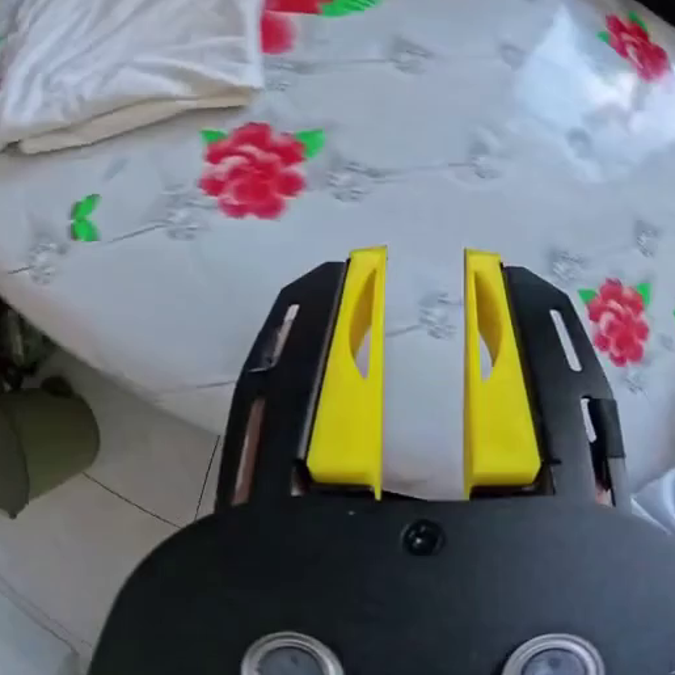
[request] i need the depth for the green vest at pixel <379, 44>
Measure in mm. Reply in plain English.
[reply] I can't answer that: there isn't a green vest in the photo.
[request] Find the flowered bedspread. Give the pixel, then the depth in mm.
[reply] <481, 138>, 265 mm
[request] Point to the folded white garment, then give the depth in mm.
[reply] <139, 32>, 232 mm
